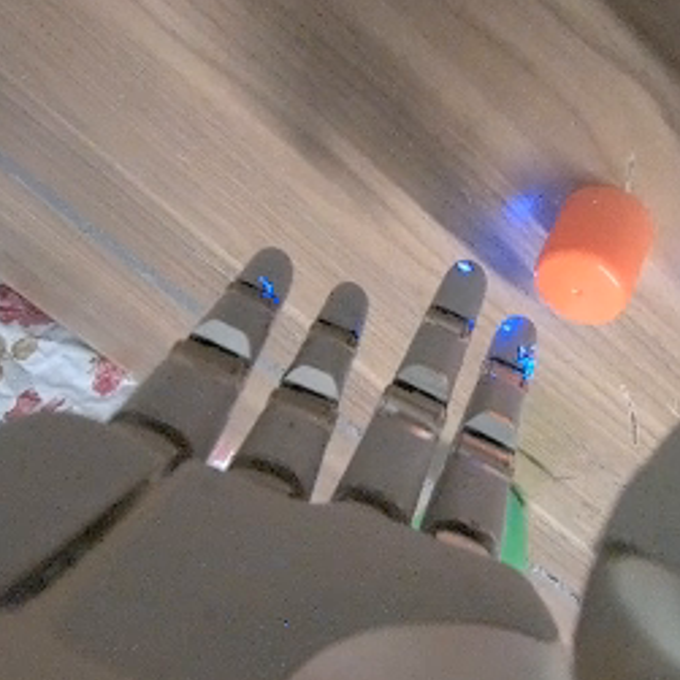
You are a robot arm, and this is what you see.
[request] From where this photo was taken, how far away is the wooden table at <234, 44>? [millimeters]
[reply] 190 millimeters
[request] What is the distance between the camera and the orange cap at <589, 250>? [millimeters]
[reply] 151 millimeters
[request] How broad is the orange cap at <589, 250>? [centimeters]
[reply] 2.5 centimeters
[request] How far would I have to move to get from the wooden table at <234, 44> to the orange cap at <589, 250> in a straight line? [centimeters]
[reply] 12.7 centimeters
